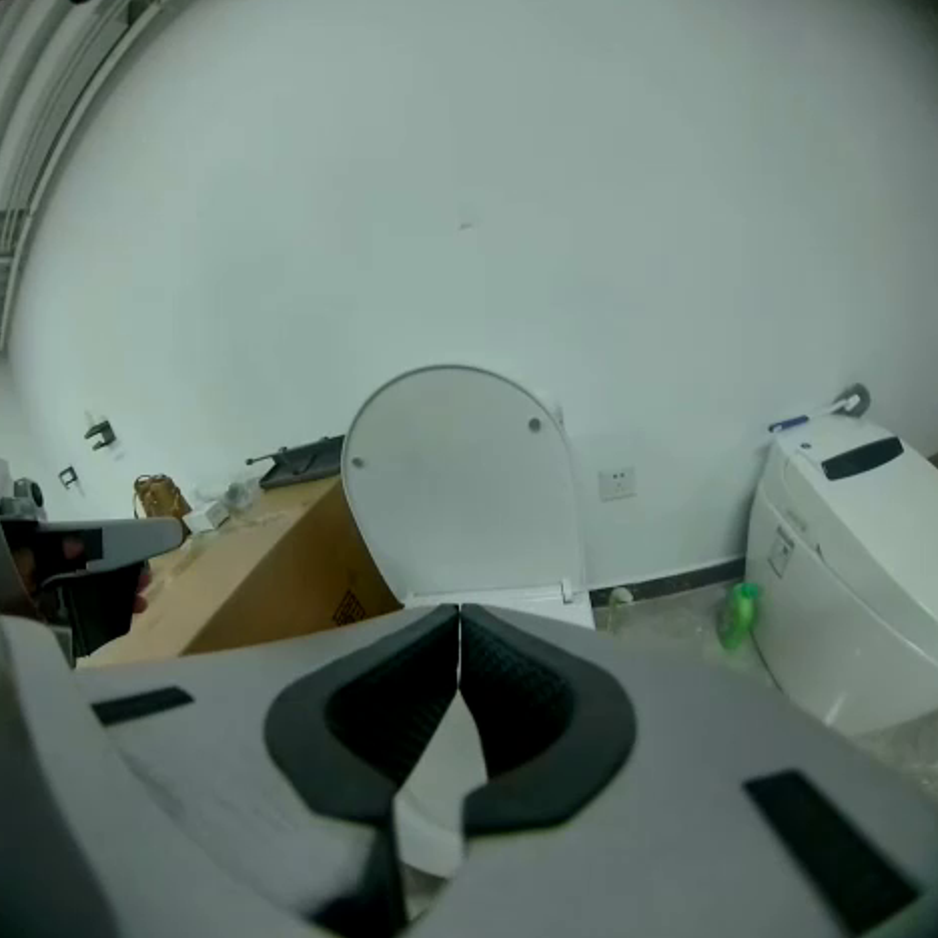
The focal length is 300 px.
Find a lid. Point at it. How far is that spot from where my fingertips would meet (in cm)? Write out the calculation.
Where the fingertips would meet: pixel (438, 595), depth ≈ 10.7 cm
Lid: pixel (465, 486), depth ≈ 44.7 cm
Ahead = object depth - fingertip depth = 44.7 - 10.7 = 34.0 cm
Right of the fingertips ≈ 2.0 cm
Down from the fingertips ≈ -0.3 cm
Straight-line distance = √(ahead² + right² + down²) = √(34.0² + 2.0² + (-0.3)²) = 34.1 cm
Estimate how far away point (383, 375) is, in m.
0.64
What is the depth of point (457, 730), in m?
0.45
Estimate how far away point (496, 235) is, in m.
0.49
